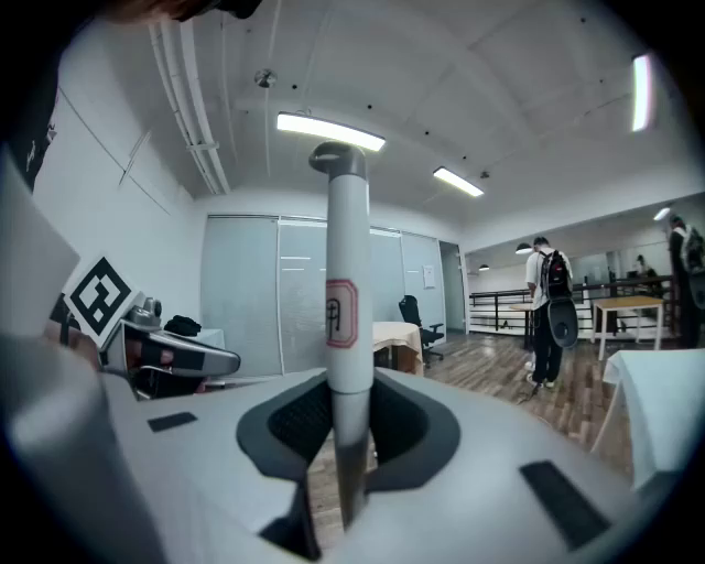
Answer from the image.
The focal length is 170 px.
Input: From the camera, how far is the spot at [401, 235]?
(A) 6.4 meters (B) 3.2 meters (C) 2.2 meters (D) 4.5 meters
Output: (B) 3.2 meters
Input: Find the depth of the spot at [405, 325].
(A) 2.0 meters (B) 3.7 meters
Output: (A) 2.0 meters
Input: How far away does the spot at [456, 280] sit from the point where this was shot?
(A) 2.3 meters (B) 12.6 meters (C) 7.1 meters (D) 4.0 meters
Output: (D) 4.0 meters
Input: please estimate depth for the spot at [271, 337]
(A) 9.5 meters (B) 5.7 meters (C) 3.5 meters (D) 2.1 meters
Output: (D) 2.1 meters
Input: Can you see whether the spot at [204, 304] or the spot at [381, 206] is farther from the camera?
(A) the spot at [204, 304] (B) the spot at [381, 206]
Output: (B) the spot at [381, 206]
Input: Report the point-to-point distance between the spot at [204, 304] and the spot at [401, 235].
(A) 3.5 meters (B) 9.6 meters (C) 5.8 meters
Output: (A) 3.5 meters
